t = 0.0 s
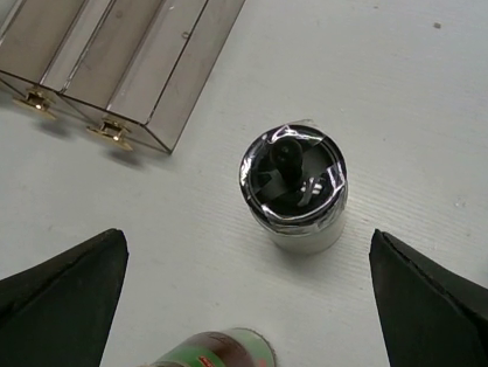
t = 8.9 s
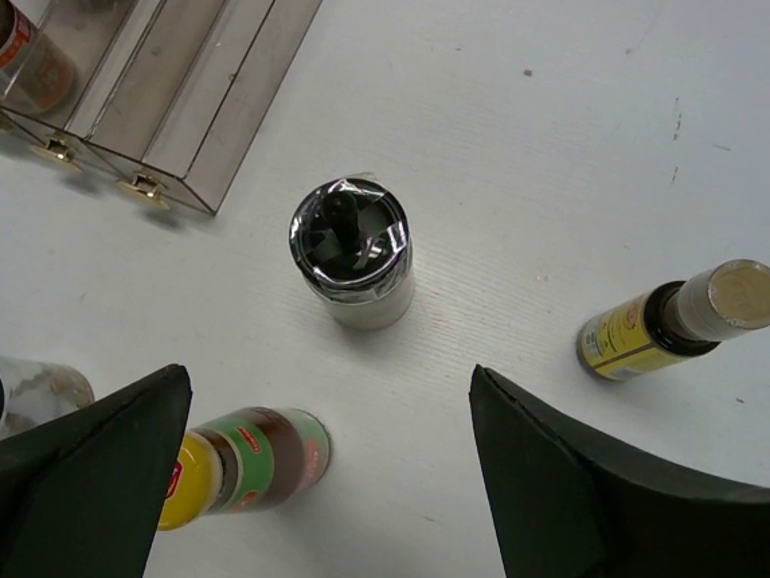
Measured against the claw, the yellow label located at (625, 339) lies right.
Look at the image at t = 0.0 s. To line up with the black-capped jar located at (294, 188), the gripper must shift right.
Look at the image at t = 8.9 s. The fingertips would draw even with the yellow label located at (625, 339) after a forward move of 0.082 metres.
